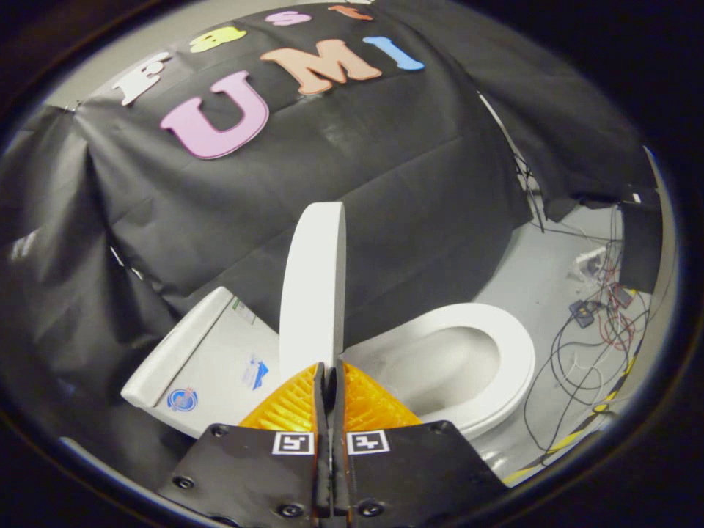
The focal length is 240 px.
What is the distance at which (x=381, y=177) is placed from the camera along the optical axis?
0.66 meters

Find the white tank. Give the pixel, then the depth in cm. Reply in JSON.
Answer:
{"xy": [203, 367], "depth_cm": 26.2}

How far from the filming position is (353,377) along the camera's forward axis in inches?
4.58

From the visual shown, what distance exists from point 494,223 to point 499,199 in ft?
0.40

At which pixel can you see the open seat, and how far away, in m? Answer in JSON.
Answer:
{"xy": [504, 352], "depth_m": 0.287}

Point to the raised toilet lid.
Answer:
[313,287]

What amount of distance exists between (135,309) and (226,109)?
0.66 meters

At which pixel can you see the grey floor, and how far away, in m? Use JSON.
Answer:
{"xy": [540, 271], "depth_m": 0.856}

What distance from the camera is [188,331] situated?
0.916ft

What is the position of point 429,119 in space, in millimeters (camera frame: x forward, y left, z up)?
(645, -273, 566)

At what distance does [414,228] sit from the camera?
2.393 ft

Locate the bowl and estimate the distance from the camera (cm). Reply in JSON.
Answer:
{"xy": [445, 367], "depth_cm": 41.8}

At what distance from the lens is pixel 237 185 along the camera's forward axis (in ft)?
1.84

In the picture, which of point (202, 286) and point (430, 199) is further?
point (430, 199)

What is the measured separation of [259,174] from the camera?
1.866 feet

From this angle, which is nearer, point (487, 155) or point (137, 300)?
point (137, 300)

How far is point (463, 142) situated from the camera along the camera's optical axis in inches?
27.84

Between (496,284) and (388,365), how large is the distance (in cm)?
82.3

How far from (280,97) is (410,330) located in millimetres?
766

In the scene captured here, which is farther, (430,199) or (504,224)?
(504,224)

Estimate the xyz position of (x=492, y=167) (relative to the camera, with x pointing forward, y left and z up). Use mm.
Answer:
(789, -583, 457)

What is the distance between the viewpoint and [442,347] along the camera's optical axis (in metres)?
0.43
